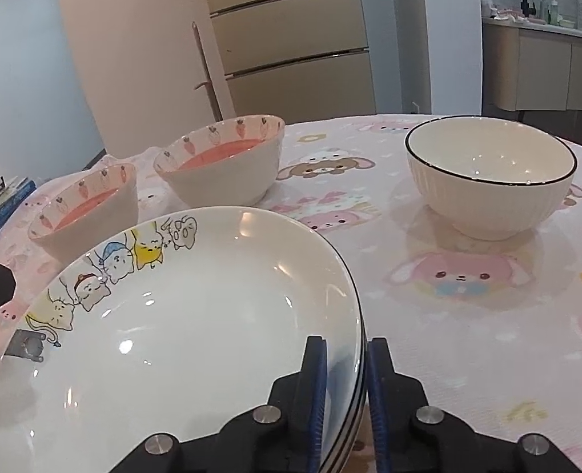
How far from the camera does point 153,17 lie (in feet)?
4.611

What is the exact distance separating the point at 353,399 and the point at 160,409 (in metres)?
0.110

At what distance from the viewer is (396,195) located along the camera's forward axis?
0.917 ft

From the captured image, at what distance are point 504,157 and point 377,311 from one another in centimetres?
16.1

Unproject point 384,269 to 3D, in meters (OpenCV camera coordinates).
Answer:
(0.058, 0.021, 0.213)

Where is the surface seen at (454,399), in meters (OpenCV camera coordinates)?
(0.072, 0.073, 0.134)

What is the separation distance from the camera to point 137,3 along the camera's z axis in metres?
1.356

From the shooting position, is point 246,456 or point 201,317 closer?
point 246,456

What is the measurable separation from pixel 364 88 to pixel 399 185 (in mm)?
1041

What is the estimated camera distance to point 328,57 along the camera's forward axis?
44.33 inches

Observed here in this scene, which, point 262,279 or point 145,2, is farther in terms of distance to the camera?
point 145,2

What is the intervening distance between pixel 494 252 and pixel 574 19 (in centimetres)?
213.9

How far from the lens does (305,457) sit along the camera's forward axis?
0.219ft

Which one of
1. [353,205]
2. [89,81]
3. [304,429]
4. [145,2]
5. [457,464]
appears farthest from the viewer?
[89,81]

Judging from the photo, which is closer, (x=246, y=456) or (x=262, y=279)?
(x=246, y=456)

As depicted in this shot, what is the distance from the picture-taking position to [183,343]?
18.5cm

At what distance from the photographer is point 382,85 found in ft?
5.462

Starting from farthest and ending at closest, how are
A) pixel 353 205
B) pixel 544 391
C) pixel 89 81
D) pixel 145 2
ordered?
pixel 89 81 → pixel 145 2 → pixel 353 205 → pixel 544 391

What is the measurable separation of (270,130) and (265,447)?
300 millimetres

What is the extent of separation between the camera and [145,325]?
7.74 inches

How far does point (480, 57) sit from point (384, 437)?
1.511 meters

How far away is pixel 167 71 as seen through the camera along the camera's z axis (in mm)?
1575

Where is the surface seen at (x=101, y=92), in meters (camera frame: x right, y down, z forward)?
(-1.074, -0.798, 1.629)
